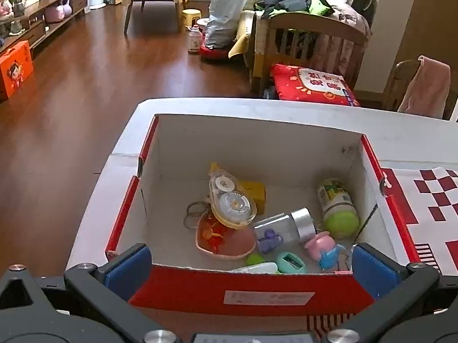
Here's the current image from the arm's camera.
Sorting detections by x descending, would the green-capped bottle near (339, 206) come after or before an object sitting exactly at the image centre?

before

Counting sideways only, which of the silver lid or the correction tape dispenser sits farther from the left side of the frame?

the silver lid

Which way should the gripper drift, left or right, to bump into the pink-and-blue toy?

right

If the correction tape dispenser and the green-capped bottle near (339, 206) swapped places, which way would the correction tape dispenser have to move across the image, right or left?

right

